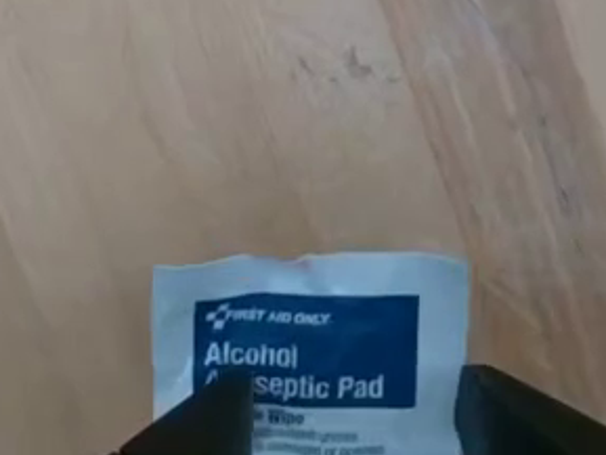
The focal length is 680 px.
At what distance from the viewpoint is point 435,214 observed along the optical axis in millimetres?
102

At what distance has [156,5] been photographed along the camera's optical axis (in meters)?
0.103

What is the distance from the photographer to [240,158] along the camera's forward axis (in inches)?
4.08

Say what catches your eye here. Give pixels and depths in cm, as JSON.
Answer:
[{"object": "small white alcohol pad packet", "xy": [309, 399], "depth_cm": 10.4}]

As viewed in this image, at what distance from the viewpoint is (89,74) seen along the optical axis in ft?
0.343

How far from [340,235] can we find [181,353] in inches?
1.22

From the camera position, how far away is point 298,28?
102 mm

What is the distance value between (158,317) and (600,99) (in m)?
0.074

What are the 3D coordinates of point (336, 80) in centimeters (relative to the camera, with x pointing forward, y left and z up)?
(10.2, -0.5, 2.1)

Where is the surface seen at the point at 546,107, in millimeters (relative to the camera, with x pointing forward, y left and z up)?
(100, -35, 17)

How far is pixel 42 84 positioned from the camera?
10.5 cm

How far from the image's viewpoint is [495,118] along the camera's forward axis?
10.1 cm

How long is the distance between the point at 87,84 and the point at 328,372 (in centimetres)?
5.8

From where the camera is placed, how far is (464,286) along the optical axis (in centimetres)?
10.2

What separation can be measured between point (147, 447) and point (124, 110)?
2.11 inches
